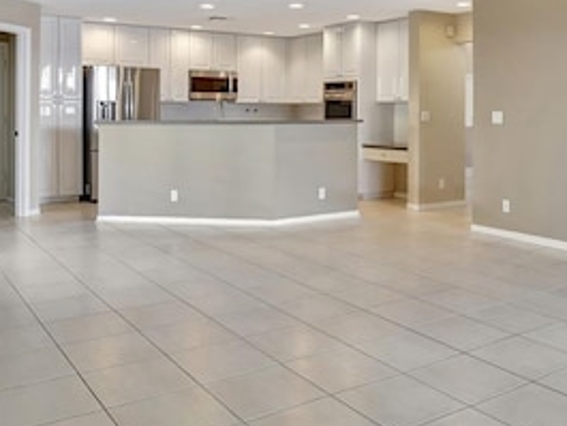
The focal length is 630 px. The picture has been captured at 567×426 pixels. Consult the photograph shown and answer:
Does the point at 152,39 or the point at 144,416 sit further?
the point at 152,39

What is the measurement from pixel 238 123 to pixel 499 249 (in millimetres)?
3004

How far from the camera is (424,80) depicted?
7.53 meters

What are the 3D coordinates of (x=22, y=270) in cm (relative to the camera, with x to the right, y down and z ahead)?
(-194, 40, 496)

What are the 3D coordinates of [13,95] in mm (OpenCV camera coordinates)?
(-3325, -1499, 7934)

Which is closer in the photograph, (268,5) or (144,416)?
(144,416)

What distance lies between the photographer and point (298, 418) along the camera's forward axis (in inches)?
100

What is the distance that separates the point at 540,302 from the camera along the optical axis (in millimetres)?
3950

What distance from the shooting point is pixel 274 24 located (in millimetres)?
8616

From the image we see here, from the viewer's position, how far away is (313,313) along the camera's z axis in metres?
3.82

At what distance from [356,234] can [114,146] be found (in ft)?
9.18

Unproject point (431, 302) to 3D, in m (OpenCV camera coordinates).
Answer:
(0.94, 0.55, 3.99)

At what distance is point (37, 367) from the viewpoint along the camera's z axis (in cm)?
312

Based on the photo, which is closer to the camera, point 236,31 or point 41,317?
point 41,317

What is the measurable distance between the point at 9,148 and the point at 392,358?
7015mm

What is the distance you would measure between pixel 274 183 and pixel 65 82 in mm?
3409

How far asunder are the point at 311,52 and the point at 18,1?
13.9 ft

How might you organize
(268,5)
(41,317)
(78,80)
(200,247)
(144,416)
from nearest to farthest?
(144,416), (41,317), (200,247), (268,5), (78,80)

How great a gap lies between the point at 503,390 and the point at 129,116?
6.97 m

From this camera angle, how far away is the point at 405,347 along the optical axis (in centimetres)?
323

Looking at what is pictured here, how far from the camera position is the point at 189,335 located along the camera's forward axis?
11.5 ft

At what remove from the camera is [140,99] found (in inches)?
345

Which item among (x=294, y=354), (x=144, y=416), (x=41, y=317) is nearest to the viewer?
(x=144, y=416)
